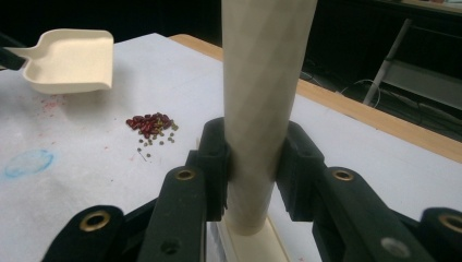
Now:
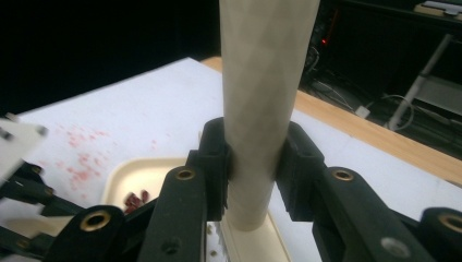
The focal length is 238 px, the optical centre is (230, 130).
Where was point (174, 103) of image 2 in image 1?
[135, 63]
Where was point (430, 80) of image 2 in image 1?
[395, 64]
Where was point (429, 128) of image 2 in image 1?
[400, 111]
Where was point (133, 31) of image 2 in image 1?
[117, 20]
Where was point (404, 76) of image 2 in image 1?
[373, 62]
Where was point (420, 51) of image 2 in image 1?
[384, 38]
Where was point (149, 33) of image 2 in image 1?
[133, 22]
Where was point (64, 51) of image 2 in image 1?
hidden
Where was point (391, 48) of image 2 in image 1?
[361, 36]
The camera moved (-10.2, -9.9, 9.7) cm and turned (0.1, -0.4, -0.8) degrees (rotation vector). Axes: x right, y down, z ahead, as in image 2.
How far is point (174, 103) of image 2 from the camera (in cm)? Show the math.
In image 1: (135, 63)
Lens distortion: small
With the camera's turn undone = (135, 63) rotated by (-0.1, 0.4, 0.8) degrees = (138, 62)
Disparity in y = 62 − 103 = -41 px
Pixels from centre = 62 − 130 = -68 px
Depth = (focal length × move down − pixels from centre × move ahead) ÷ disparity = (238 × (-9.9) − (-68) × 9.7) ÷ (-41) = (-2356.2 − (-659.6)) ÷ (-41) = -1696.6 ÷ (-41) = 41.4 cm
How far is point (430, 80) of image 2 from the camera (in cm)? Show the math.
In image 1: (395, 64)
Lens distortion: small
With the camera's turn undone = (395, 64) rotated by (-0.1, 0.4, 0.8) degrees = (398, 66)
Disparity in x = 398 − 430 = -32 px
Pixels from centre = 398 − 230 = 168 px
Depth = (focal length × move right − pixels from centre × move ahead) ÷ disparity = (238 × (-10.2) − 168 × 9.7) ÷ (-32) = (-2427.6 − 1629.6) ÷ (-32) = -4057.2 ÷ (-32) = 126.8 cm
